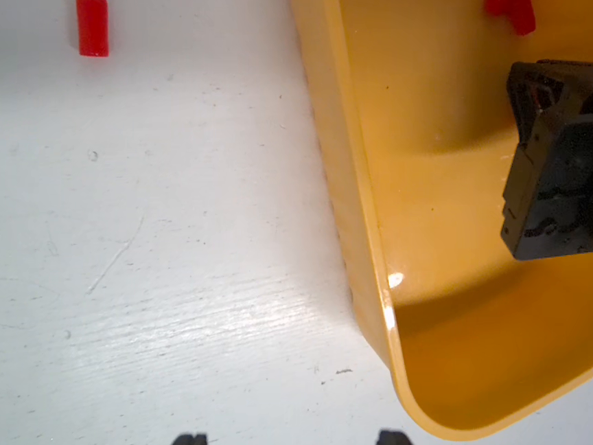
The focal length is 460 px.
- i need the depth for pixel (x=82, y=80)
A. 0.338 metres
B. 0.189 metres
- B. 0.189 metres
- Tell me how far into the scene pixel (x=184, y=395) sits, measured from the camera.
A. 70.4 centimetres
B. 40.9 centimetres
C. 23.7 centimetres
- C. 23.7 centimetres
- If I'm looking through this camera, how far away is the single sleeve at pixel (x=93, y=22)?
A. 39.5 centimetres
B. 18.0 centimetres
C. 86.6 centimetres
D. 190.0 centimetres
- B. 18.0 centimetres
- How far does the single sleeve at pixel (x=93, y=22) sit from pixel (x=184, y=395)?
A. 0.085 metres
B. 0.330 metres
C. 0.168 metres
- C. 0.168 metres
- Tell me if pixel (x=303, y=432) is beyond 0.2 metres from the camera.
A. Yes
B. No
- A. Yes
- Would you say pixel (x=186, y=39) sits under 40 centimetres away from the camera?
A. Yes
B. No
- A. Yes
